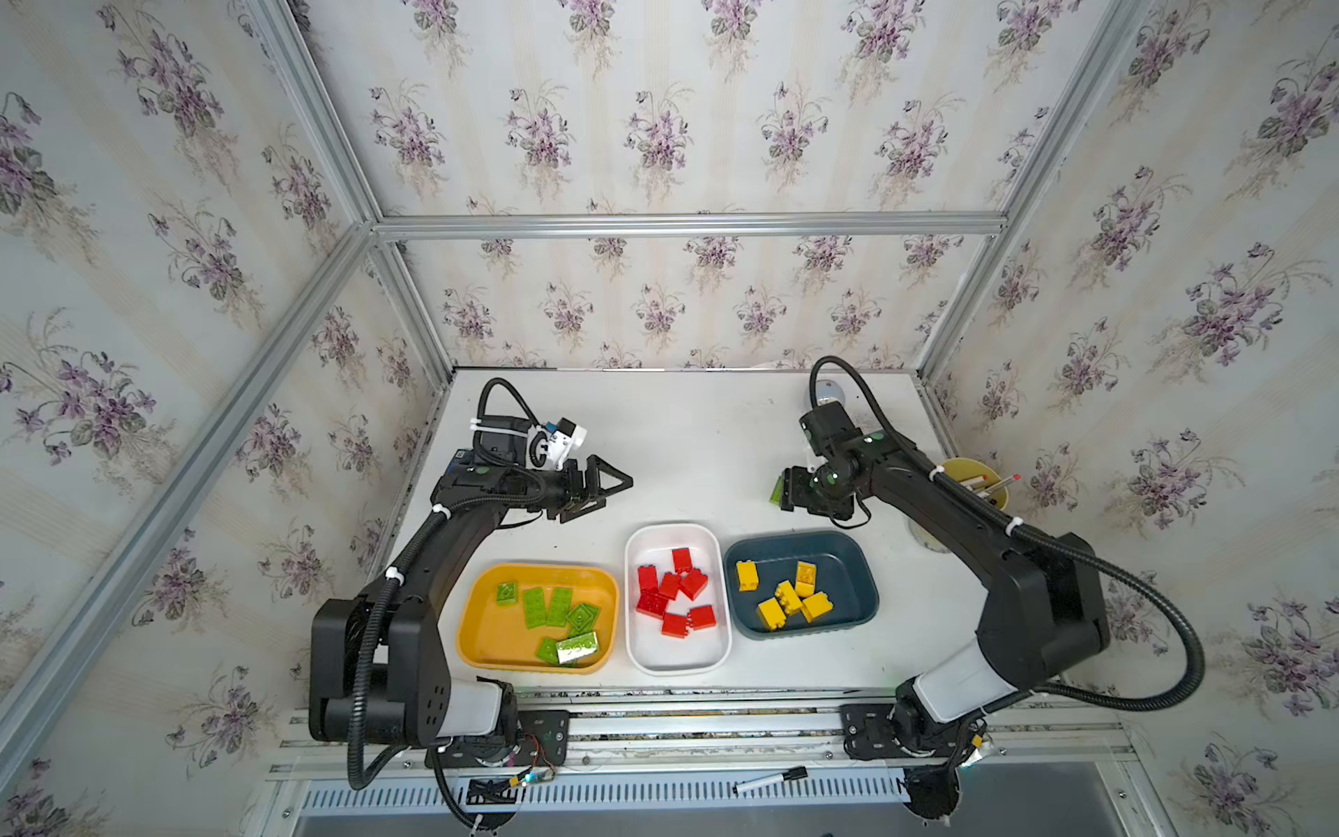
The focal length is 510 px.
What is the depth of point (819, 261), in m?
1.100
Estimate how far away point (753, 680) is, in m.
0.804
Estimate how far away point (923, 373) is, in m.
1.281
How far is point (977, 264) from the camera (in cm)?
106.2
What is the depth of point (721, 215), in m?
1.021
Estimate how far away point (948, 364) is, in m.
1.231
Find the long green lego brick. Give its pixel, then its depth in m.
(535, 599), 0.866 m
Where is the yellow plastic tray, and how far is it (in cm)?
(493, 635), 83.3 cm
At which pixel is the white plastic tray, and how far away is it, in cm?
(678, 573), 89.9 cm
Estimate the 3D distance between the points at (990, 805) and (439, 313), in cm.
133.4
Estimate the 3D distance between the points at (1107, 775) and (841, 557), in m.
0.450
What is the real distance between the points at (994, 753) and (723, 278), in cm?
95.5
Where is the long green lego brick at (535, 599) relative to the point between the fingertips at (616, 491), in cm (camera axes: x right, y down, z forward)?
-14.5, 19.2, 5.9
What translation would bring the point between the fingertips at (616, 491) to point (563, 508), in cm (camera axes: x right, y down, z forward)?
-6.7, 1.3, -8.0
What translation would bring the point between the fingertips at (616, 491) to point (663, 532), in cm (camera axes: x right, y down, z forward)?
7.2, 8.6, 9.7
